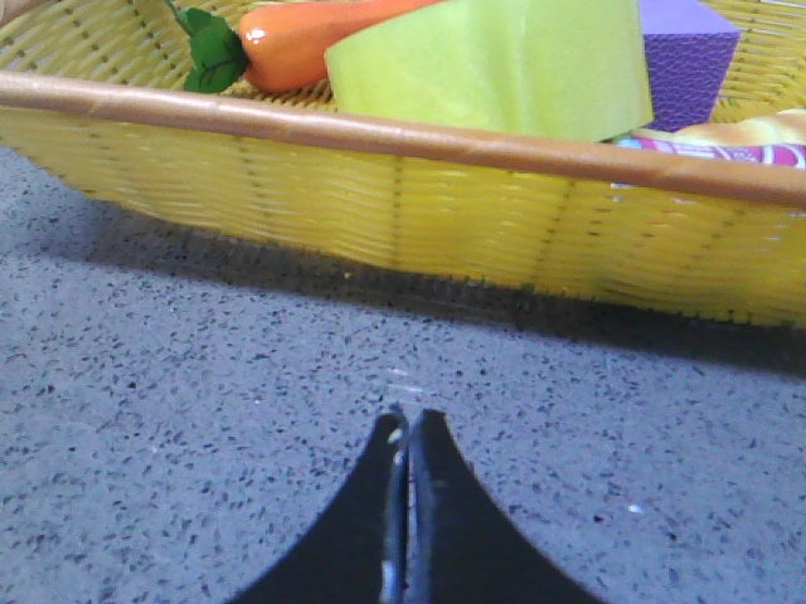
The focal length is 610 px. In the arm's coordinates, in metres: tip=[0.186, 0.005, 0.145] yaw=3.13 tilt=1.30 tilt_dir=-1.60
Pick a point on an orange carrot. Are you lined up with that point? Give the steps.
Orange carrot: pixel (316, 30)
Where the gripper would land, going straight down: (401, 576)
Gap right in the image ≈ -0.043 m
Gap up in the image ≈ 0.258 m
Image right, in the arm's axes = (cos(yaw), sin(yaw)) = (cos(3.13), sin(3.13)) = (-1.000, 0.012)
Image up, in the arm's axes = (-sin(yaw), cos(yaw)) = (-0.012, -1.000)
Move = gap right * image right + gap up * image up = -0.043 * (-1.000, 0.012) + 0.258 * (-0.012, -1.000) = (0.040, -0.259) m
New position = tip + move = (0.186, 0.005) + (0.040, -0.259) = (0.226, -0.254) m
Length of the move = sqrt(0.040^2 + (-0.259)^2) = 0.262 m
Lined up (within 0.02 m)? 0.262 >= 0.02, so no
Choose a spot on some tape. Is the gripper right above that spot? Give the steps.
Tape: pixel (505, 63)
Where the gripper would land, going straight down: (401, 576)
Gap right in the image ≈ 0.027 m
Gap up in the image ≈ 0.106 m
Image right, in the arm's axes = (cos(yaw), sin(yaw)) = (cos(3.13), sin(3.13)) = (-1.000, 0.012)
Image up, in the arm's axes = (-sin(yaw), cos(yaw)) = (-0.012, -1.000)
Move = gap right * image right + gap up * image up = 0.027 * (-1.000, 0.012) + 0.106 * (-0.012, -1.000) = (-0.028, -0.106) m
New position = tip + move = (0.186, 0.005) + (-0.028, -0.106) = (0.158, -0.101) m
Length of the move = sqrt((-0.028)^2 + (-0.106)^2) = 0.110 m
Lined up (within 0.02 m)? 0.110 >= 0.02, so no
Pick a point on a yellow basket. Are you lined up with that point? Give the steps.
Yellow basket: pixel (378, 200)
Where the gripper would land, going straight down: (401, 576)
Gap right in the image ≈ -0.008 m
Gap up in the image ≈ 0.088 m
Image right, in the arm's axes = (cos(yaw), sin(yaw)) = (cos(3.13), sin(3.13)) = (-1.000, 0.012)
Image up, in the arm's axes = (-sin(yaw), cos(yaw)) = (-0.012, -1.000)
Move = gap right * image right + gap up * image up = -0.008 * (-1.000, 0.012) + 0.088 * (-0.012, -1.000) = (0.007, -0.088) m
New position = tip + move = (0.186, 0.005) + (0.007, -0.088) = (0.193, -0.083) m
Length of the move = sqrt(0.007^2 + (-0.088)^2) = 0.088 m
Lined up (within 0.02 m)? 0.088 >= 0.02, so no
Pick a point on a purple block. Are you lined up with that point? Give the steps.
Purple block: pixel (685, 49)
Where the gripper would land, going straight down: (401, 576)
Gap right in the image ≈ 0.128 m
Gap up in the image ≈ 0.213 m
Image right, in the arm's axes = (cos(yaw), sin(yaw)) = (cos(3.13), sin(3.13)) = (-1.000, 0.012)
Image up, in the arm's axes = (-sin(yaw), cos(yaw)) = (-0.012, -1.000)
Move = gap right * image right + gap up * image up = 0.128 * (-1.000, 0.012) + 0.213 * (-0.012, -1.000) = (-0.131, -0.211) m
New position = tip + move = (0.186, 0.005) + (-0.131, -0.211) = (0.055, -0.206) m
Length of the move = sqrt((-0.131)^2 + (-0.211)^2) = 0.248 m
Lined up (within 0.02 m)? 0.248 >= 0.02, so no
